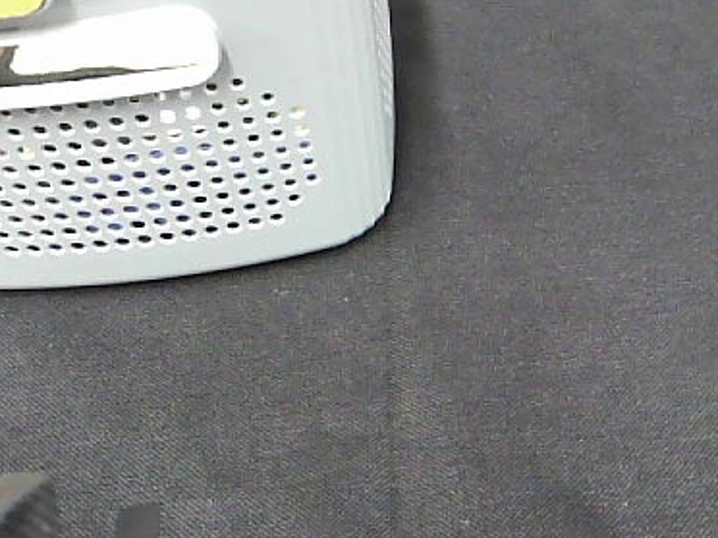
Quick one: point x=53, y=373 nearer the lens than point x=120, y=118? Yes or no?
no
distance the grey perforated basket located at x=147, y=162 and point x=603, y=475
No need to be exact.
23 cm
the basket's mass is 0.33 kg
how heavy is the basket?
the basket has a mass of 0.33 kg.
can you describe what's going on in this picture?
a light grey plastic basket with rows of small holes sits at the upper left, with something shiny and a bit of yellow showing at its top edge. it's resting on a dark grey fabric surface that fills most of the view. some blurry dark grey shapes, probably part of the gripper, poke in at the lower left corner.
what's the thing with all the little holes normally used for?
holding or storing small items
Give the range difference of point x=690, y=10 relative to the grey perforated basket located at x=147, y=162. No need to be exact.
15 cm
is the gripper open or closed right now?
can't tell from this view
